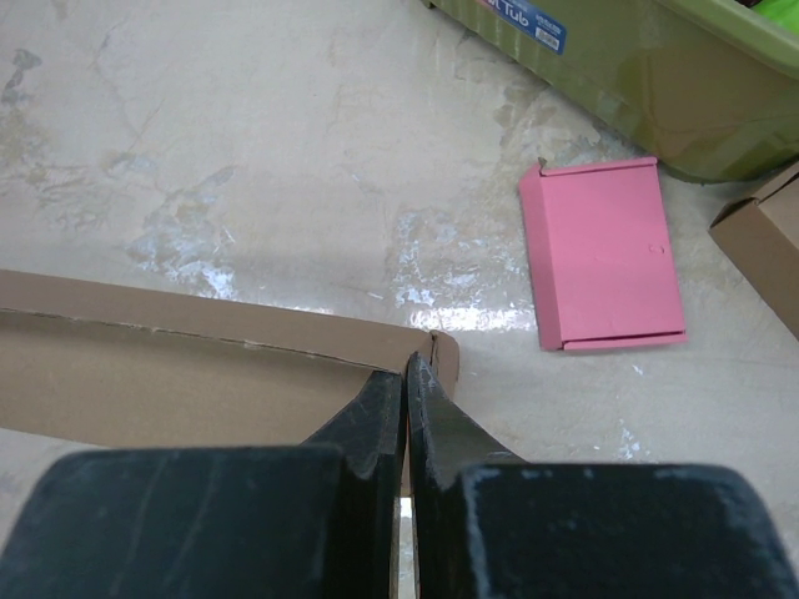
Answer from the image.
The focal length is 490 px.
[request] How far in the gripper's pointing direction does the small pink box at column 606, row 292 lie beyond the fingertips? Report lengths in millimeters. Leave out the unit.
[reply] 136
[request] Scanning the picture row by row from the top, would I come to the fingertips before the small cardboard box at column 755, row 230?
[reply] no
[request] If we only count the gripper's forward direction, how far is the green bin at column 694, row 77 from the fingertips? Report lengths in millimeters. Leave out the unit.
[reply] 171
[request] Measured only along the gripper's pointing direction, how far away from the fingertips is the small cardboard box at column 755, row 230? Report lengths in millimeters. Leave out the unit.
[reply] 152
